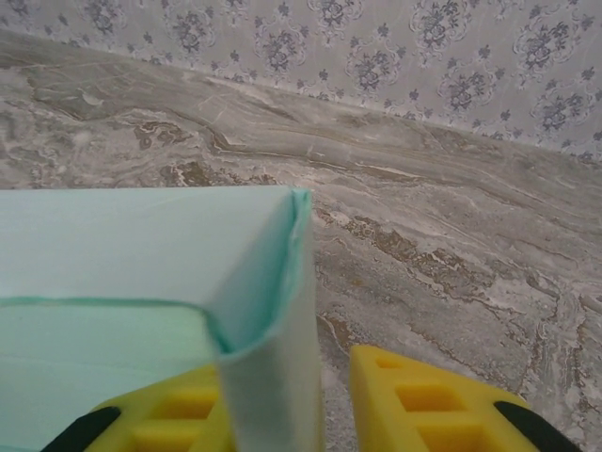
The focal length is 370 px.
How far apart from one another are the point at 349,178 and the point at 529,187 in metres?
0.19

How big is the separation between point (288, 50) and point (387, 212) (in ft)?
0.84

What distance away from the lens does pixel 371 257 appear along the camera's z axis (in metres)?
0.28

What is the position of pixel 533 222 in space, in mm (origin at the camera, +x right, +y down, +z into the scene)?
(215, -3, 339)

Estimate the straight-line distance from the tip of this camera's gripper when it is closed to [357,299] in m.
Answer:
0.17

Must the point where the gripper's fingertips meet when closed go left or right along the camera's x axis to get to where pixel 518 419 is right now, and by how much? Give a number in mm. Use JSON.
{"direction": "right", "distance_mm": 33}

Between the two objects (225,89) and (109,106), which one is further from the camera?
(225,89)

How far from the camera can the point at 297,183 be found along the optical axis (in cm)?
33.3

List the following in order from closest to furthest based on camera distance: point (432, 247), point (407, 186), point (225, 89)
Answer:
point (432, 247) < point (407, 186) < point (225, 89)

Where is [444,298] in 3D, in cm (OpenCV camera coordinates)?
(10.3, 5.3, 26.5)

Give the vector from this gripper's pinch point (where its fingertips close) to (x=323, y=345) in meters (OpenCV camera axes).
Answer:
(0.012, 0.039, 0.136)

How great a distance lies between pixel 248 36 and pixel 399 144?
22.7 cm

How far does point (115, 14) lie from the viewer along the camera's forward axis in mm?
457

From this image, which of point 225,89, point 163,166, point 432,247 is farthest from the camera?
point 225,89

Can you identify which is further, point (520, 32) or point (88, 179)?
point (520, 32)

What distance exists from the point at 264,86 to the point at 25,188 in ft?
0.92

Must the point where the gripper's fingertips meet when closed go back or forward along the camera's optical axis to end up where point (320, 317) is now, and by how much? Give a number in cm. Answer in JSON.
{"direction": "forward", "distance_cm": 14.9}

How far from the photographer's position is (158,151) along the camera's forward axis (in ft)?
1.11

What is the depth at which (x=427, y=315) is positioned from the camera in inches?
9.96

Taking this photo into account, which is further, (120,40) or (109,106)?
(120,40)

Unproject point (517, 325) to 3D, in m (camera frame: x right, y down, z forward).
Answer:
(0.152, 0.070, 0.257)

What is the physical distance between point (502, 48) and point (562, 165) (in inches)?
5.88

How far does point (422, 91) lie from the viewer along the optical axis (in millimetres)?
450

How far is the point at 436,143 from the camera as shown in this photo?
41.3 cm

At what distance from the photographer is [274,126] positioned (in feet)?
1.29

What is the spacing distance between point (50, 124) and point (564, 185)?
52.5cm

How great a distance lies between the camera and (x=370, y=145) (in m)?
0.39
